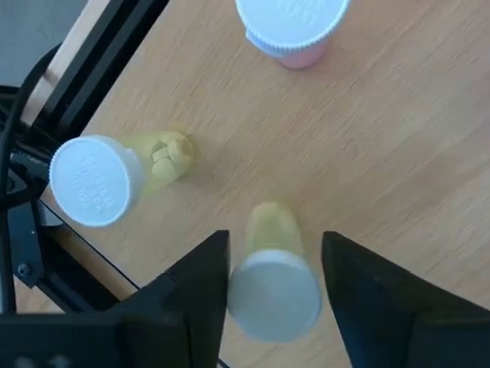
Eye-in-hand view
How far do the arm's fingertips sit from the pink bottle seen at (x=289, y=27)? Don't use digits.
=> Sixty-five millimetres.
